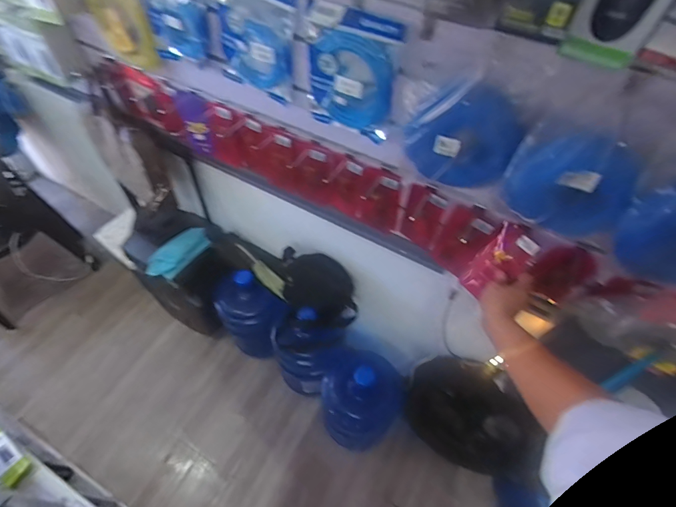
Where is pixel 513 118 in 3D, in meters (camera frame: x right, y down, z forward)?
(0.256, -0.197, 0.574)

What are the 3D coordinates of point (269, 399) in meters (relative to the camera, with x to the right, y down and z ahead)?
(-0.264, 0.562, 1.512)

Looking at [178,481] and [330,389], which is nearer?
[330,389]

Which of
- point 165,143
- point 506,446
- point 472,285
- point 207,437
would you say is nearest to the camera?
point 472,285

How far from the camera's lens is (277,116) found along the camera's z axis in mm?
885

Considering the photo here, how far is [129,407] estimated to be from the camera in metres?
1.499

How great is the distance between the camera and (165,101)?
1025 mm

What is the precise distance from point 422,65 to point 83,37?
3.048 feet

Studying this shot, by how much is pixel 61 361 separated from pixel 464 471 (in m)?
1.603

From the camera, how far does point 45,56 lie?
3.406 ft

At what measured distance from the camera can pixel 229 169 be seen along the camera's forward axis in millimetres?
1117

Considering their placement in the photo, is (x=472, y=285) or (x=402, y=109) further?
(x=472, y=285)

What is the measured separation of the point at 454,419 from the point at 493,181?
3.296 feet

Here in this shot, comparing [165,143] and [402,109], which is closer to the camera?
[402,109]

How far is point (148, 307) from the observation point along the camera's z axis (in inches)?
78.25

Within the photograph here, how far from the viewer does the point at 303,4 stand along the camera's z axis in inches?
26.27

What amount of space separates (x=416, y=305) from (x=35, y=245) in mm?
1466

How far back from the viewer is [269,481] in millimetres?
1384

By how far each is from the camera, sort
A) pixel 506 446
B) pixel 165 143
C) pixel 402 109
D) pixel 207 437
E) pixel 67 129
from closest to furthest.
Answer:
pixel 402 109
pixel 165 143
pixel 506 446
pixel 207 437
pixel 67 129

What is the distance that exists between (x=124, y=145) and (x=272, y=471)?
117.8 cm

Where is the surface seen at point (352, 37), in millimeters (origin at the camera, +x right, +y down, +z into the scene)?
(24, -362, 659)

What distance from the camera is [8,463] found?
1084 mm

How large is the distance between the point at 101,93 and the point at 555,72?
43.62 inches
